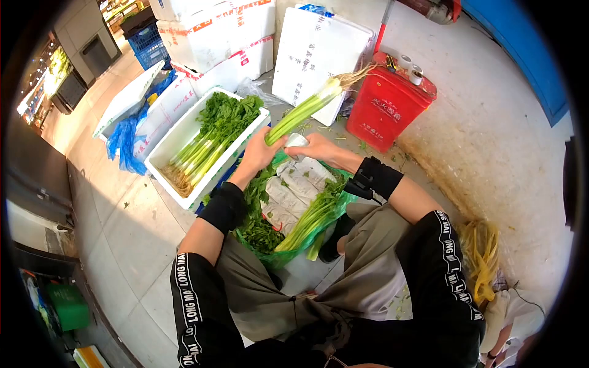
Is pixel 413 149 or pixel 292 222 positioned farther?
pixel 413 149

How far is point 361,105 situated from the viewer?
831mm

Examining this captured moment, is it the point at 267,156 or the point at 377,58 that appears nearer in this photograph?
the point at 267,156

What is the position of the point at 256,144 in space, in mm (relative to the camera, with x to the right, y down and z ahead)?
(-80, -87, 407)

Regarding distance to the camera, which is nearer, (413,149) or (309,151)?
(309,151)

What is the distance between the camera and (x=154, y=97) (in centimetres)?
75.3

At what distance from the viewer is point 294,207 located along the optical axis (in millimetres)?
795

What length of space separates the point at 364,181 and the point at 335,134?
2.432 ft

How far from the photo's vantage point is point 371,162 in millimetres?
363

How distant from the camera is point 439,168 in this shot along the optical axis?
2.888 ft

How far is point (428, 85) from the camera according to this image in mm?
552

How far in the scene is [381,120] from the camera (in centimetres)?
83.6

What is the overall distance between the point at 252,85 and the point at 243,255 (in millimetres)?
1018

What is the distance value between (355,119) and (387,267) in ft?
2.69

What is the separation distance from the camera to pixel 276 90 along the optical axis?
109.0 cm

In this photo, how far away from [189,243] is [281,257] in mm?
478

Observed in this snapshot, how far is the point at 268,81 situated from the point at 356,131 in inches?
28.35

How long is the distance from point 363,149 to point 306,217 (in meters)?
0.56

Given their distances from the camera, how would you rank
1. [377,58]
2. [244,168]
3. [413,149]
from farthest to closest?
[413,149] → [377,58] → [244,168]

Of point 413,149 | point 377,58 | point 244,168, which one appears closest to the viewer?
point 244,168

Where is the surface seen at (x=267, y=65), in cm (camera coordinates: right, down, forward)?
(-18.5, -87.3, 117.5)

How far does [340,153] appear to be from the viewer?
389 millimetres

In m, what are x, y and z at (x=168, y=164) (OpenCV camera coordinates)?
(-0.728, -0.110, 0.923)
